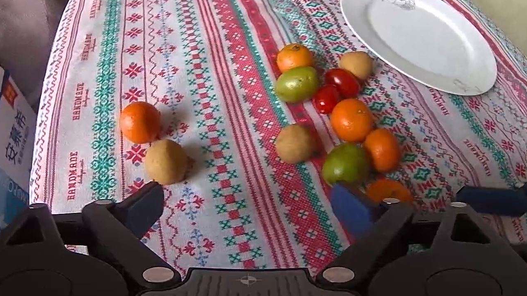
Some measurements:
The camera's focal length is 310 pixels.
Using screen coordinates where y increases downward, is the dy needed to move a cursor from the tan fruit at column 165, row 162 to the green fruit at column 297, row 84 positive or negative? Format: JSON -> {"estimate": "negative"}
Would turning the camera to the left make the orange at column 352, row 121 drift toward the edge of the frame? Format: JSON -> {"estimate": "yes"}
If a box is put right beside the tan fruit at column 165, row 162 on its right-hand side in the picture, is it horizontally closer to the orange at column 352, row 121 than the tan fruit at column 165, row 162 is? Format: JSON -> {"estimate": "yes"}
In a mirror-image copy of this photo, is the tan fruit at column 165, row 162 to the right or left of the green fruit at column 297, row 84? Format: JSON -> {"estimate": "right"}
